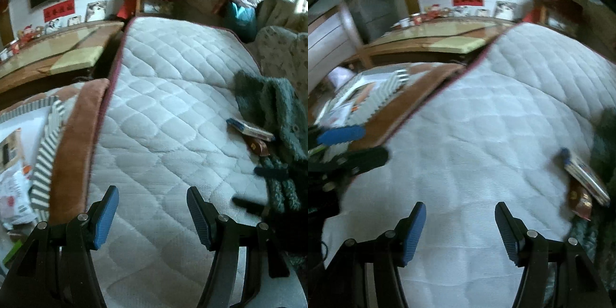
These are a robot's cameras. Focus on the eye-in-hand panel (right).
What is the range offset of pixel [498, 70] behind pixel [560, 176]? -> about 14.3cm
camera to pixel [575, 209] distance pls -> about 15.5cm
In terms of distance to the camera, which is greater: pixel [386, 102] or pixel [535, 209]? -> pixel [386, 102]
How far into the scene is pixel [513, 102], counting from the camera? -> about 27.8cm
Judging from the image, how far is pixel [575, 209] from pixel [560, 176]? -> about 6.0cm
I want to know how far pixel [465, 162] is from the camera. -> about 20.9cm
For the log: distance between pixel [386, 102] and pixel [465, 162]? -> about 20.8cm
